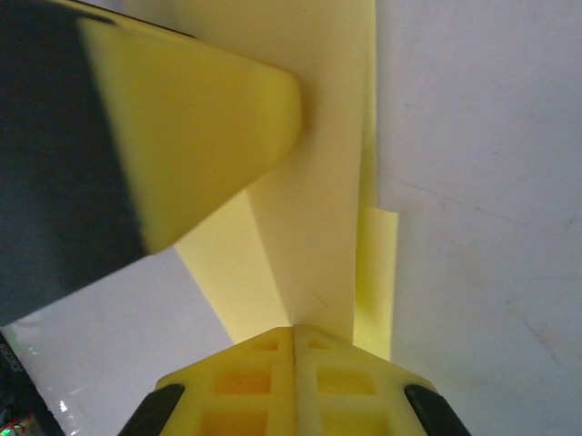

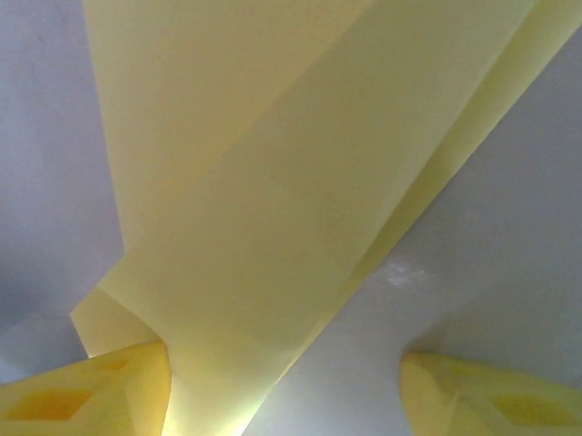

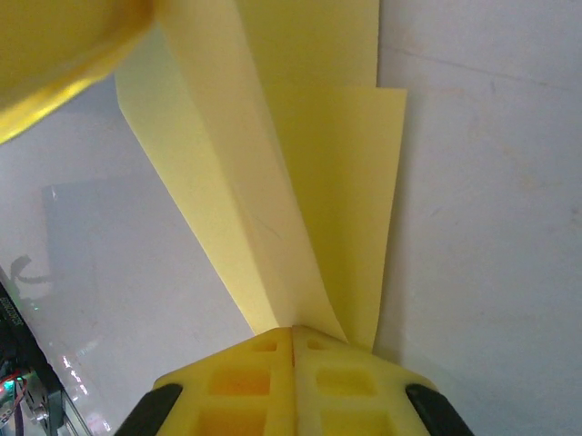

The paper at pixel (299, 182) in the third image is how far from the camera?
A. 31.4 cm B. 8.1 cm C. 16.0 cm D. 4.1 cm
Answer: B
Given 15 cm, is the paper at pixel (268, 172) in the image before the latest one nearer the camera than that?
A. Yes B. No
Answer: A
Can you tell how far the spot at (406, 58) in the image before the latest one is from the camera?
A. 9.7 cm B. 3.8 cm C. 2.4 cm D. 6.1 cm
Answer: D
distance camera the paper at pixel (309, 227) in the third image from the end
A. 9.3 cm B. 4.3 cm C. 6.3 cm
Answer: A
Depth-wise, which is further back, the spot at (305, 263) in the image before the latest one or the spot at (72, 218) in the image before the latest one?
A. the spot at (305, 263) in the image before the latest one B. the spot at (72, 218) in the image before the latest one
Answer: B
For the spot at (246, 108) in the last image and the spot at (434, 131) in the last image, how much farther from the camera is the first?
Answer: 2.3 cm
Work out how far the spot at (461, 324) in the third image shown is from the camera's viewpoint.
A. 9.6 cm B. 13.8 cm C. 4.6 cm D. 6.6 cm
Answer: D
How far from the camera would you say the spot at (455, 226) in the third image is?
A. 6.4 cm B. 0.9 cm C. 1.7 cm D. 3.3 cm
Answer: A
